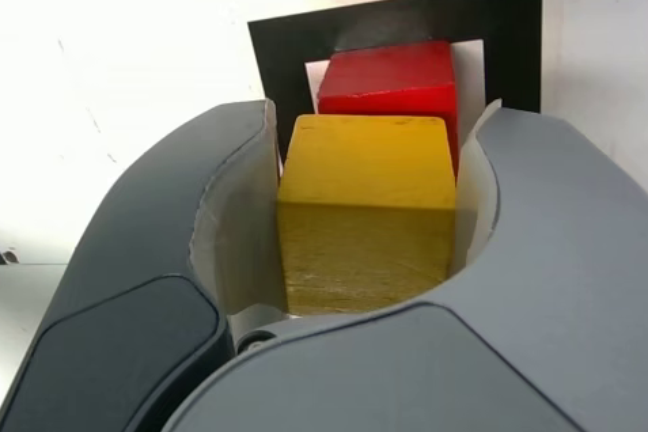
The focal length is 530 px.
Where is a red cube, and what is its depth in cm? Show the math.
Position in the image: (406, 79)
Edge pixels: (318, 106), (457, 106)
Size in pixels = 457 - 318 = 139 px
True size ~ 3.9 cm
Depth = focal length * true size / size in pixels = 530 * 3.9 / 139 = 14.9 cm
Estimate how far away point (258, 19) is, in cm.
18.9
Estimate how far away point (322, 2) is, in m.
0.181
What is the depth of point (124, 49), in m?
0.207
